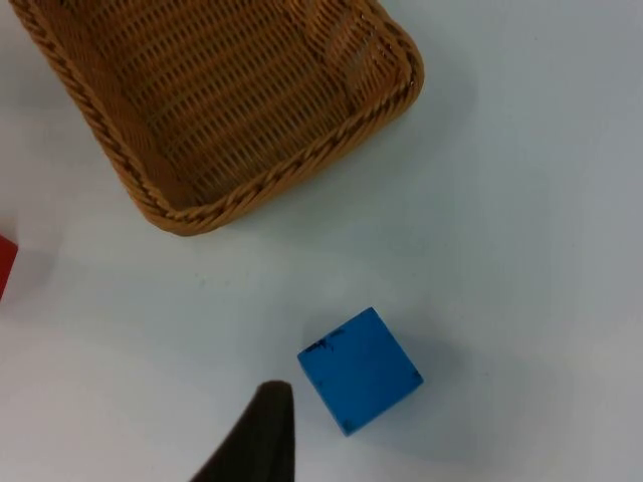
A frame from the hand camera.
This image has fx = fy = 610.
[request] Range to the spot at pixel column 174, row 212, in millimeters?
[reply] The camera is 337 mm from the spot at pixel column 174, row 212.
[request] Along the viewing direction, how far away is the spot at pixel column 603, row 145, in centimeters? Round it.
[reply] About 42 cm from the camera.
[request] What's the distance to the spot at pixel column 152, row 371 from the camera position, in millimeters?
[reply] Roughly 379 mm from the viewpoint.
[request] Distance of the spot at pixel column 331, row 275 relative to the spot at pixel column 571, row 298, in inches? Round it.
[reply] Straight line: 6 in.
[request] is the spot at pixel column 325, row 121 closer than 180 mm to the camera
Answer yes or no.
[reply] no
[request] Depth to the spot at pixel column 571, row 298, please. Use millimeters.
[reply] That's 385 mm.
